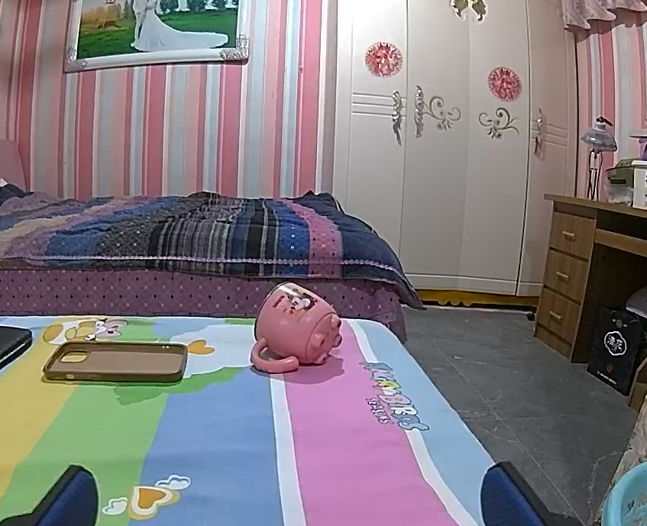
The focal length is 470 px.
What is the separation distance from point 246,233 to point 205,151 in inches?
80.00

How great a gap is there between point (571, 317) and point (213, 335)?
1.950 meters

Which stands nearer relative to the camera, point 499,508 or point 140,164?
point 499,508

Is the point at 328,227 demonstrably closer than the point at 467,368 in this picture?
Yes

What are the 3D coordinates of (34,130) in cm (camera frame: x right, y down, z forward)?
(-209.2, -106.4, 292.9)

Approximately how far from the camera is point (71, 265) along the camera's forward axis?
1.183 meters

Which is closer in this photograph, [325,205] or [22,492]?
[22,492]

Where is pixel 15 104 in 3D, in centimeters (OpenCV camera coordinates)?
(-226.2, -128.9, 286.8)

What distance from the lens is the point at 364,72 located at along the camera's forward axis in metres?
2.536

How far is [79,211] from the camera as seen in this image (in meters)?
1.975

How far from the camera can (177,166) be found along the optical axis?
3113 millimetres

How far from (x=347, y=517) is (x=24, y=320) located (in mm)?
525

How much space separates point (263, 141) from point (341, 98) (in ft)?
2.592

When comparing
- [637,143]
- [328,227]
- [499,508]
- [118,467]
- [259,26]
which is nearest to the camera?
[499,508]

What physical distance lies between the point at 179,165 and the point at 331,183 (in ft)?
3.595

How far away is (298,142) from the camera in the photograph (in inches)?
124.82

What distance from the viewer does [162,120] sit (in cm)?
304.6

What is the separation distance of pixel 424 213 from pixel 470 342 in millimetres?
865

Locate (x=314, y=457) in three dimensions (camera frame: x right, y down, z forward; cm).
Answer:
(-0.6, 14.3, 32.7)

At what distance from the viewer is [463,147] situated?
265.3 centimetres

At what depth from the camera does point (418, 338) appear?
2.145 meters

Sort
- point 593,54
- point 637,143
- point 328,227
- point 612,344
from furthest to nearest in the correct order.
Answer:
point 593,54 → point 637,143 → point 612,344 → point 328,227

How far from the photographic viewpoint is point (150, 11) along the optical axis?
2875mm
